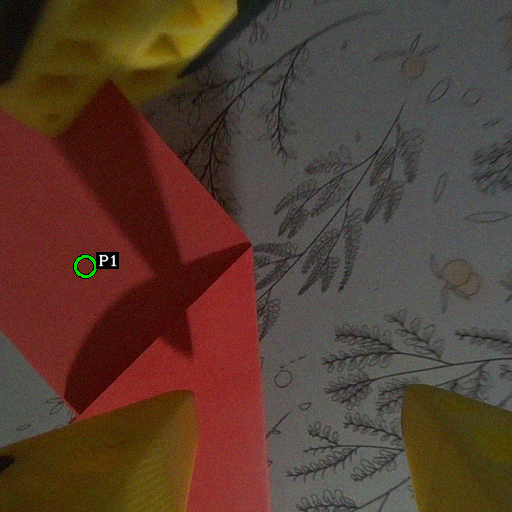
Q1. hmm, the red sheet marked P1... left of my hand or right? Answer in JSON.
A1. {"value": "left"}

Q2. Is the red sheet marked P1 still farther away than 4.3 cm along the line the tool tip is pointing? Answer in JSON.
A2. {"value": false}

